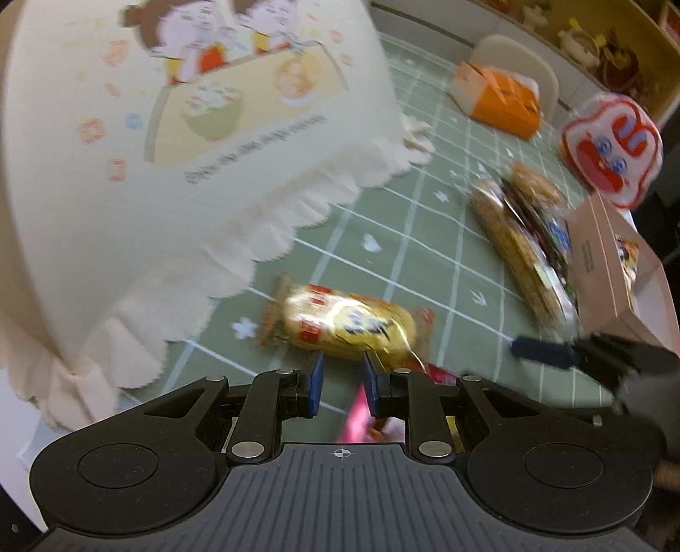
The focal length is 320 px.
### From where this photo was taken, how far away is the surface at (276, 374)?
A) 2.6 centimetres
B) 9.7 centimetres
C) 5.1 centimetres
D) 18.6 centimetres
B) 9.7 centimetres

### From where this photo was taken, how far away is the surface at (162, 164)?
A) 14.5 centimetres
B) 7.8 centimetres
A) 14.5 centimetres

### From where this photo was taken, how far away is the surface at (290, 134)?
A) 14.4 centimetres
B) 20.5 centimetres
B) 20.5 centimetres

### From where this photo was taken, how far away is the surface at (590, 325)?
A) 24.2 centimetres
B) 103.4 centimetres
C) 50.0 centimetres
A) 24.2 centimetres

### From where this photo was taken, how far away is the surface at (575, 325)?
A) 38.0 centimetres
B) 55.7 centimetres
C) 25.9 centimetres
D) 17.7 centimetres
C) 25.9 centimetres

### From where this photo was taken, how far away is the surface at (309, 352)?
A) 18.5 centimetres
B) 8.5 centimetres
A) 18.5 centimetres

